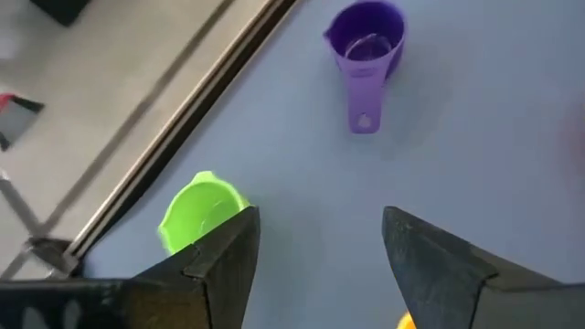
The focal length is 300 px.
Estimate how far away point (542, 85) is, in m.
0.272
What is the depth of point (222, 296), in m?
0.068
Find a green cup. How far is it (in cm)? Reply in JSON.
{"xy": [207, 202], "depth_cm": 29.6}
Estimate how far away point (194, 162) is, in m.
0.357
